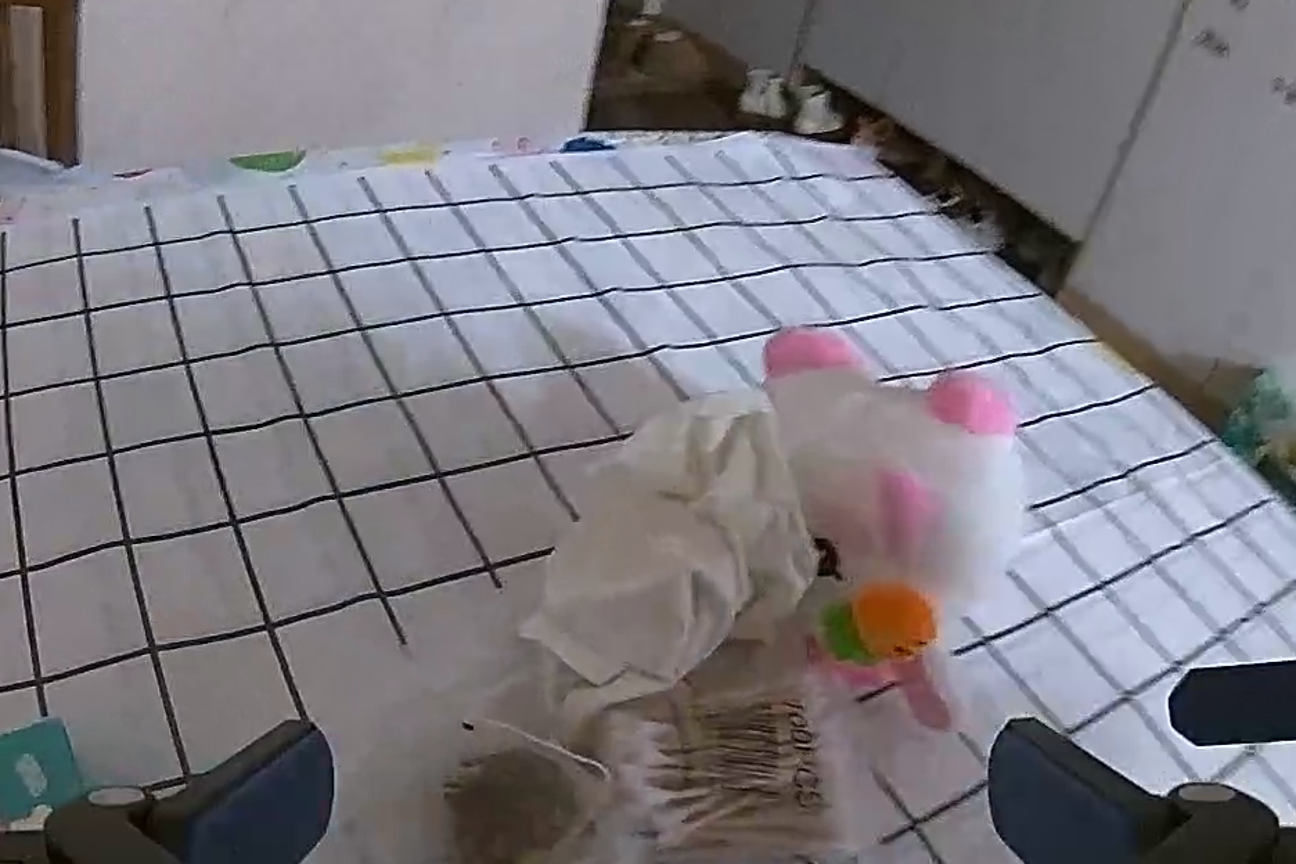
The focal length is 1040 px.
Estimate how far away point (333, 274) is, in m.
0.451
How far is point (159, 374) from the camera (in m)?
0.379
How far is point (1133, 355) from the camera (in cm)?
208.4
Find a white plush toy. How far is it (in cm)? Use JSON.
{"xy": [907, 481], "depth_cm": 29.8}
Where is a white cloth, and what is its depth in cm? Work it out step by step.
Location: (684, 550)
Edges: (534, 616), (795, 485)
Size in pixels = √((795 - 534)² + (616 - 485)²) = 292 px
Actual size ≈ 8.5 cm
Distance from the camera = focal length · actual size / size in pixels = 1040 · 8.5 / 292 = 30.3 cm
